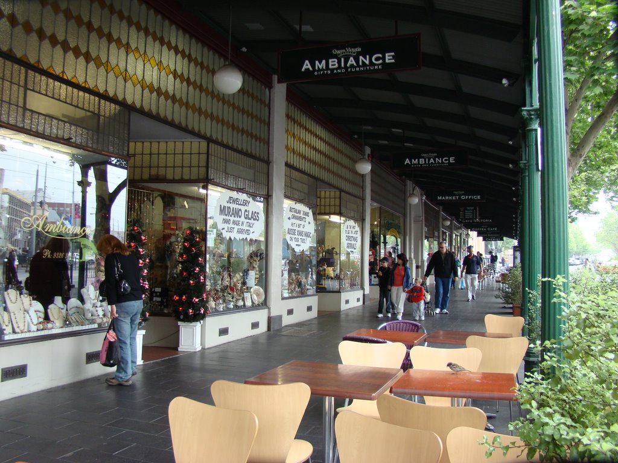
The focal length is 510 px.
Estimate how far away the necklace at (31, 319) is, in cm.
548.8
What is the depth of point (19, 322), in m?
5.336
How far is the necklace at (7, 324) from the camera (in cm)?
519.9
